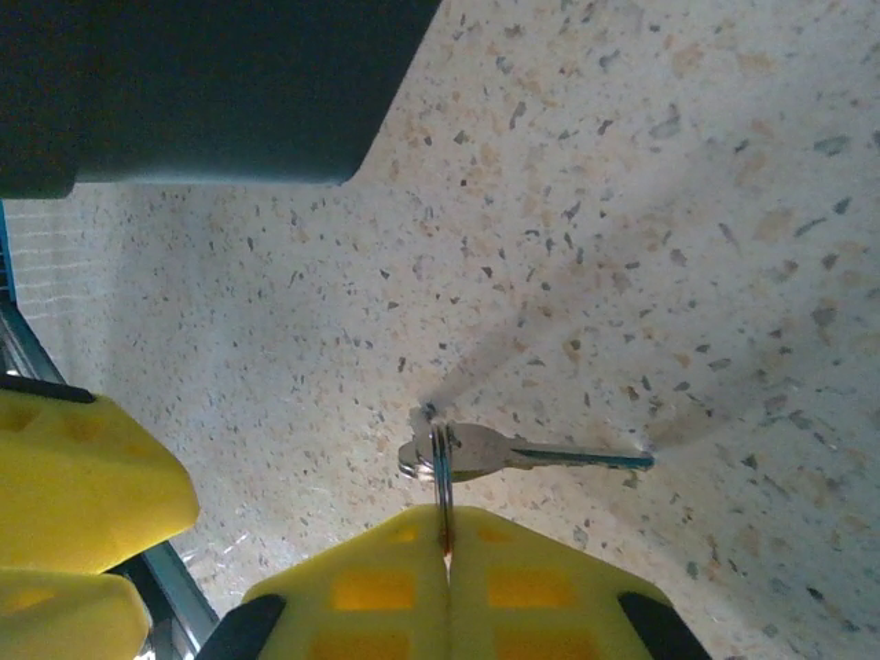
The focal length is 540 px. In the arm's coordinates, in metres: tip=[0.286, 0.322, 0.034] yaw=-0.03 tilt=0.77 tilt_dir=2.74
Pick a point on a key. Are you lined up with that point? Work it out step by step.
Key: at (536, 451)
Spot straight below the gripper: (529, 485)
Offset right in the picture: about 0.003 m
Offset up in the picture: about 0.009 m
Picture right, in the arm's axes = (cos(yaw), sin(yaw)) = (cos(-0.03), sin(-0.03)) = (1.000, -0.030)
Picture up, in the arm's axes = (-sin(yaw), cos(yaw)) = (0.030, 1.000)
Move = offset right * picture right + offset up * picture up = 0.003 * (1.000, -0.030) + 0.009 * (0.030, 1.000) = (0.003, 0.009) m
Goal = tip + move = (0.286, 0.322) + (0.003, 0.009) = (0.289, 0.331) m
Length of the move = sqrt(0.003^2 + 0.009^2) = 0.009 m
Lined up (within 0.02 m)? 0.009 < 0.02, so yes
